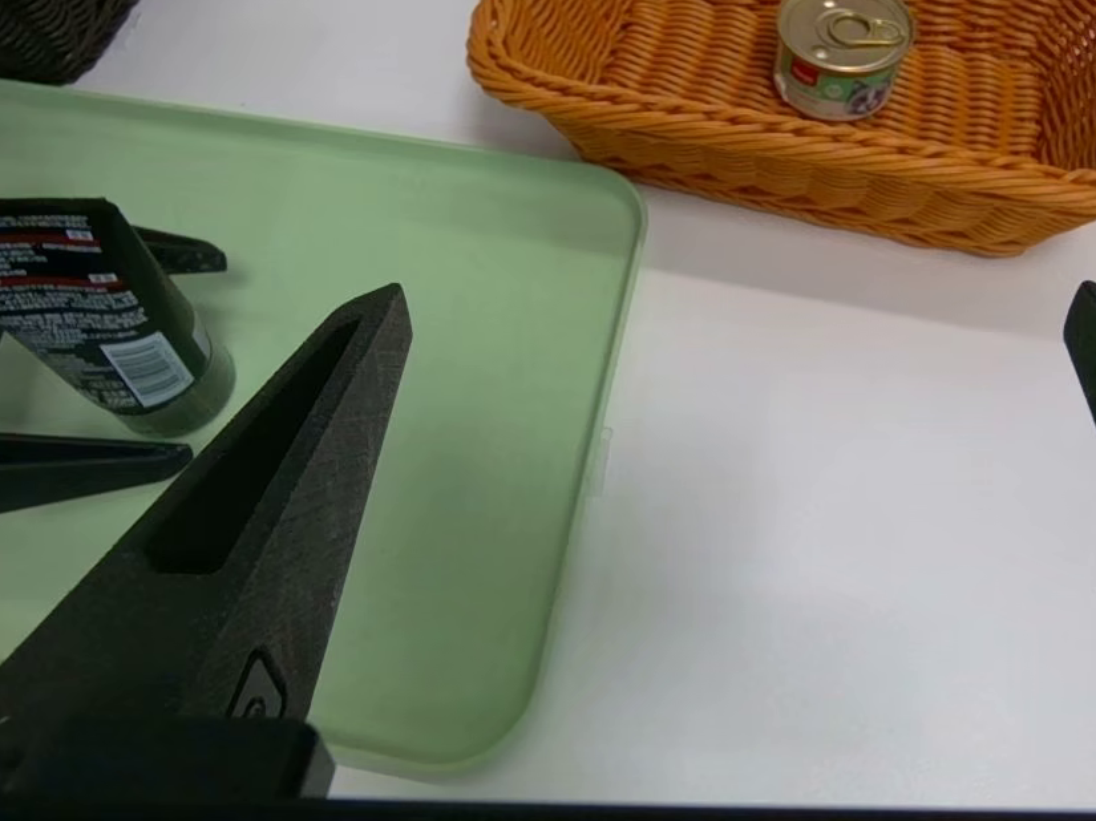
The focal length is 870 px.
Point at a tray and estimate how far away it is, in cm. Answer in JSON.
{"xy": [343, 211], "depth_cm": 41.3}
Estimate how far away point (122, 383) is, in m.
0.316
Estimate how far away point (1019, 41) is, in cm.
45.2
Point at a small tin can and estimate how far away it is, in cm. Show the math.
Location: (845, 21)
Edges: (780, 44), (906, 53)
Size in the image = sqrt((906 - 780)^2 + (53 - 44)^2) = 126 px
Actual size: about 6.0 cm
Distance from the camera = focal length * actual size / size in the image = 870 * 6.0 / 126 = 41.4 cm
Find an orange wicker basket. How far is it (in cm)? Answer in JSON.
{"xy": [1034, 138], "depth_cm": 42.8}
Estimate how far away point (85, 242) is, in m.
0.269
